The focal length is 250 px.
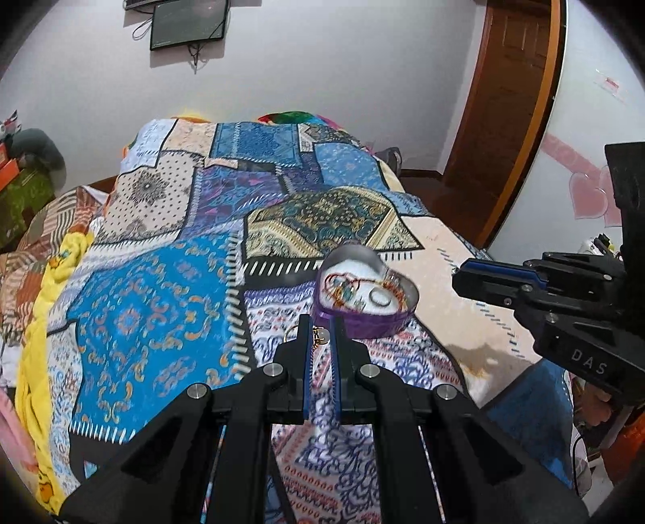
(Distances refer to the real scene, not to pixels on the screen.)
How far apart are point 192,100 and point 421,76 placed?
1556 millimetres

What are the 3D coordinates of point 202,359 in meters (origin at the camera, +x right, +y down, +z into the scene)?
(-0.098, 0.082, 0.174)

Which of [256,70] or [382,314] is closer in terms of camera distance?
[382,314]

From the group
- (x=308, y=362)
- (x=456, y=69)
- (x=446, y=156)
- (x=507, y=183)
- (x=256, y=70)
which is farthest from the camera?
(x=446, y=156)

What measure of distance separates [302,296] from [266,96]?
1.378 meters

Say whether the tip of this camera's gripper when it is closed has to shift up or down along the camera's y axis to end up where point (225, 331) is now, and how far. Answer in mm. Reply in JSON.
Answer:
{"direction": "down", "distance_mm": 29}

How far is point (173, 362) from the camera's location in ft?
0.532

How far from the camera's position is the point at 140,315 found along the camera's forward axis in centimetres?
19.2

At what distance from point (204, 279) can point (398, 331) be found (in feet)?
0.678

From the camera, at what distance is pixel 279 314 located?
0.745ft

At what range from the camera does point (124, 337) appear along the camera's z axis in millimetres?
175

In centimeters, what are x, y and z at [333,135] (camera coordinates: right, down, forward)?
(3.2, -39.7, 72.1)

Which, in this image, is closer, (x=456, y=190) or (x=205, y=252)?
(x=205, y=252)

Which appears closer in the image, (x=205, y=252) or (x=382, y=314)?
(x=382, y=314)

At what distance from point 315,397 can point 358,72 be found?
5.562 feet

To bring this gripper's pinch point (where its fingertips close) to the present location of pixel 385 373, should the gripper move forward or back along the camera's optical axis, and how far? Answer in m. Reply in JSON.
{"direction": "back", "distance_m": 0.055}

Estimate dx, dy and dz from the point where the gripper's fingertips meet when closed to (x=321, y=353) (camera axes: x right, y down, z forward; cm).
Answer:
(-0.1, 4.5, 7.1)

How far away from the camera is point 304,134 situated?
699 mm

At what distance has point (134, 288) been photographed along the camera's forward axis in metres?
0.214

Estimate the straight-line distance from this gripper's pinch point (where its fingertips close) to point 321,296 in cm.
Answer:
7.2

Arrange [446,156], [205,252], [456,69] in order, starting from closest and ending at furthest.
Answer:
[205,252], [456,69], [446,156]

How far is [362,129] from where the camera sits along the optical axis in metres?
1.563

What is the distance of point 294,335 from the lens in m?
0.218

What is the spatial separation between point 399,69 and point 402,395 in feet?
6.201

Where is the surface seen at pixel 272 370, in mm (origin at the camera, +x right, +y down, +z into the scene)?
(-17, 37, 77)

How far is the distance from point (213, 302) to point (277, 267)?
7.9cm

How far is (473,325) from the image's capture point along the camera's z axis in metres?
0.232
